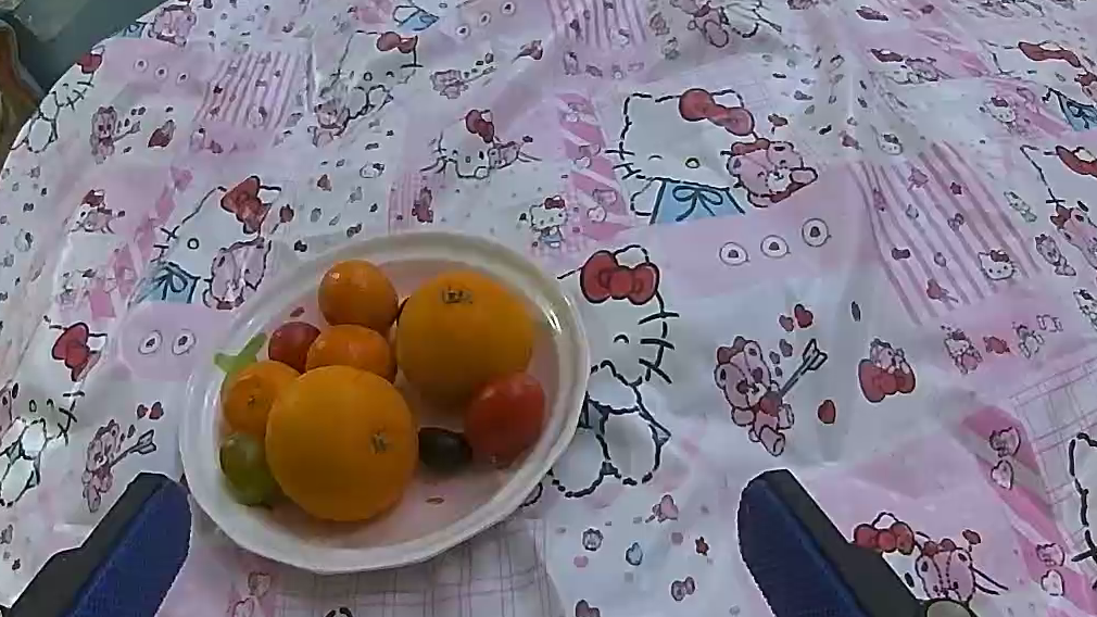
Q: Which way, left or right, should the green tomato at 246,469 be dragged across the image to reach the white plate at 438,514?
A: Right
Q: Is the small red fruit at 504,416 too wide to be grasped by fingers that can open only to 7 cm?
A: No
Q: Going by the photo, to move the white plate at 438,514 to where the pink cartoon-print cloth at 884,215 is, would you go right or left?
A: Right
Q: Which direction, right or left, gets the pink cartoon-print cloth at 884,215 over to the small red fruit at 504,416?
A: Left
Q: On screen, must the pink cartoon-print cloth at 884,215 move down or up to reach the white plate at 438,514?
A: Down
